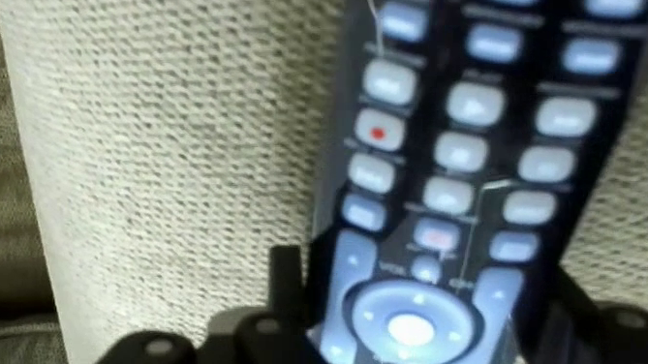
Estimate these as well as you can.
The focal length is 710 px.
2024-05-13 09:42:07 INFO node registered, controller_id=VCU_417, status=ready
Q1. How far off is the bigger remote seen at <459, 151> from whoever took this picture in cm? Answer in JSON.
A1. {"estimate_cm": 12.3}

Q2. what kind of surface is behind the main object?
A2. It's a beige woven fabric, like upholstery.

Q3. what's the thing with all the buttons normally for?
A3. Controlling a TV or similar device

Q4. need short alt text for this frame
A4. A dark remote control with grey and blue buttons, seen up close on beige fabric.

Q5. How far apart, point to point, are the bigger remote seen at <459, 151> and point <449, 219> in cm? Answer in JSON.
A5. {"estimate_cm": 1.5}

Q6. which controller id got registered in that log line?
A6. VCU_417

